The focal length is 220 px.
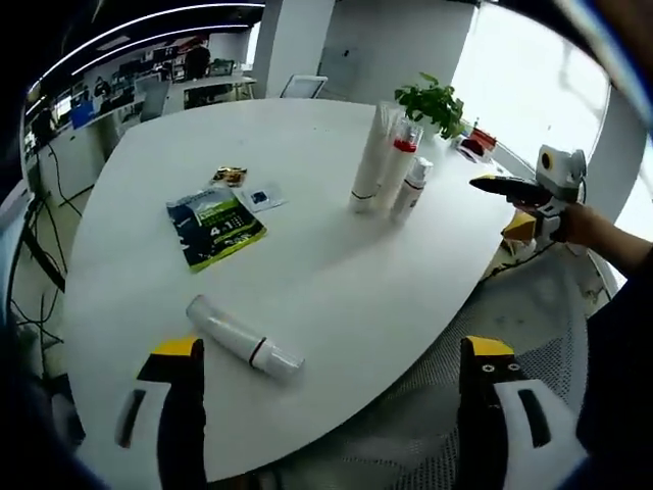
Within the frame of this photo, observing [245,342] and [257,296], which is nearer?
[245,342]

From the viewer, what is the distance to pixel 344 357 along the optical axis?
0.20m

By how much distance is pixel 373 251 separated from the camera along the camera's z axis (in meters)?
0.31

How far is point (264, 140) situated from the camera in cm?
50.9

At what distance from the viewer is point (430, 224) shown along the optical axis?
392 mm

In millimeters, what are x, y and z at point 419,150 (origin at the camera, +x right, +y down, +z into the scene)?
(348, -366, 738)

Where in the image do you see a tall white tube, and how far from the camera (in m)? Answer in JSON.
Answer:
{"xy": [369, 163], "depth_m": 0.294}

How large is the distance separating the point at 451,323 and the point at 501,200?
708mm

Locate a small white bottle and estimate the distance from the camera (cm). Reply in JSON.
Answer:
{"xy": [410, 189], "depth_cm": 30.4}

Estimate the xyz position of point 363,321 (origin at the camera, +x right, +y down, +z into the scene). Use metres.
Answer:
(0.037, 0.087, 0.231)

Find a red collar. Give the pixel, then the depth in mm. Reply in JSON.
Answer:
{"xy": [405, 146], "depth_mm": 296}

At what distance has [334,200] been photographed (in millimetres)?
373

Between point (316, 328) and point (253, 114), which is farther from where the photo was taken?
point (253, 114)

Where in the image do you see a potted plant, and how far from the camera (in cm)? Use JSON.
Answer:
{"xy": [433, 104], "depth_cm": 76.9}

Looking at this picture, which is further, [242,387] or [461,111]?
[461,111]

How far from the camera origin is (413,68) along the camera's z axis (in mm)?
1876

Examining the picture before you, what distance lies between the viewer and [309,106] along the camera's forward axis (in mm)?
890

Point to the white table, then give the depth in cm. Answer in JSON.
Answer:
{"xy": [306, 276], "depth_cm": 25.8}

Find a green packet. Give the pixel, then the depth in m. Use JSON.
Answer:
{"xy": [215, 226], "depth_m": 0.276}

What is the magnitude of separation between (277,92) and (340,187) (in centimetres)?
278.3

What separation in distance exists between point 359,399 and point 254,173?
0.41 meters

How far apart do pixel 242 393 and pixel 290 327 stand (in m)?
0.09

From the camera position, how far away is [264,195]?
0.35 meters
